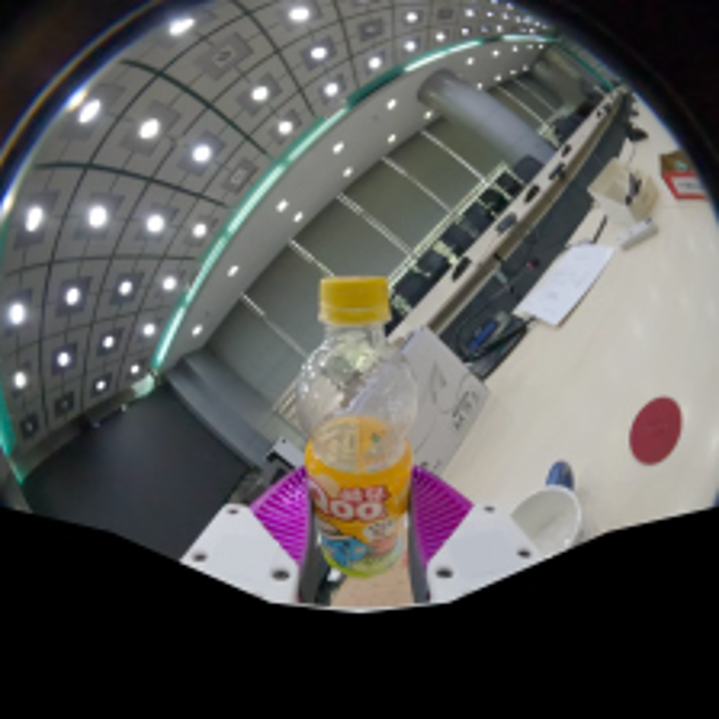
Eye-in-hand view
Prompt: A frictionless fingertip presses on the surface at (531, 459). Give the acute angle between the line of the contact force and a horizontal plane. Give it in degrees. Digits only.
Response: 90

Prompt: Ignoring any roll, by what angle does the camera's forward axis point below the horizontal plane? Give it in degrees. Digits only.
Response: 6

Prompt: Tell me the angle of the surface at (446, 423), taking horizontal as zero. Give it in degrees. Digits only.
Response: 90

